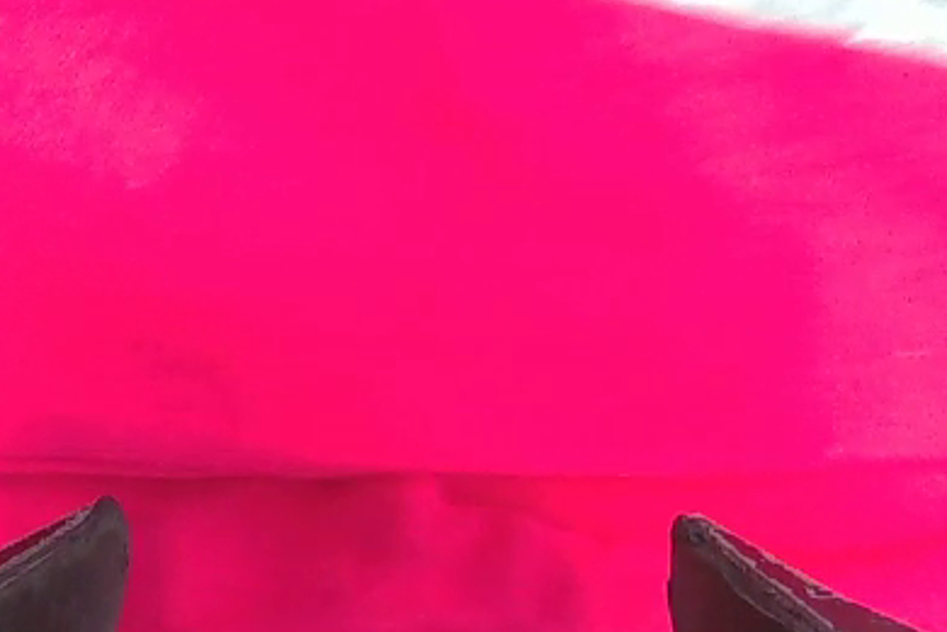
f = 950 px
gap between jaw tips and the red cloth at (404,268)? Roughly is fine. 6 centimetres.
